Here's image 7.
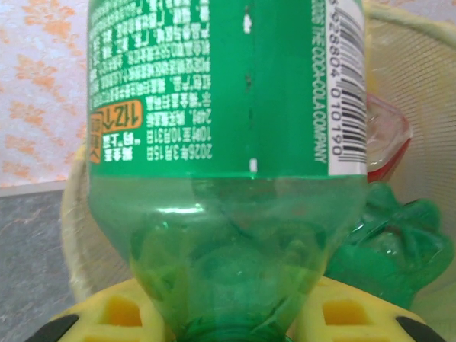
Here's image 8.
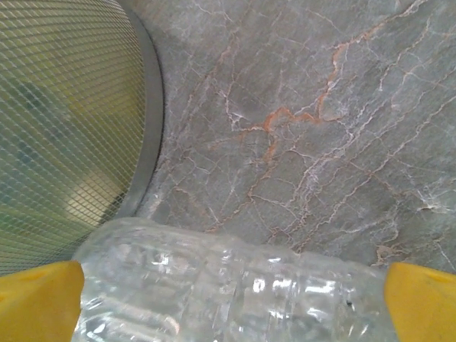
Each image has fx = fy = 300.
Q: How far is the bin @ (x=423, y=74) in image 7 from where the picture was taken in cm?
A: ~19.7 cm
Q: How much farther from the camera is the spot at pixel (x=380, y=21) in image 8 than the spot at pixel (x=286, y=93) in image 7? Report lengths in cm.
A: 7.4 cm
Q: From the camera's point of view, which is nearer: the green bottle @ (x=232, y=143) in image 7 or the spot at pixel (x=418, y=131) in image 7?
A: The green bottle @ (x=232, y=143) in image 7
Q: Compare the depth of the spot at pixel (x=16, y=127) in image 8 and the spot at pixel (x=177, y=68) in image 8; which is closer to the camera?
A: The spot at pixel (x=16, y=127) in image 8
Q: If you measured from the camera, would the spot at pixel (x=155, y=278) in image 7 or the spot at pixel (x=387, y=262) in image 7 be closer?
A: The spot at pixel (x=155, y=278) in image 7
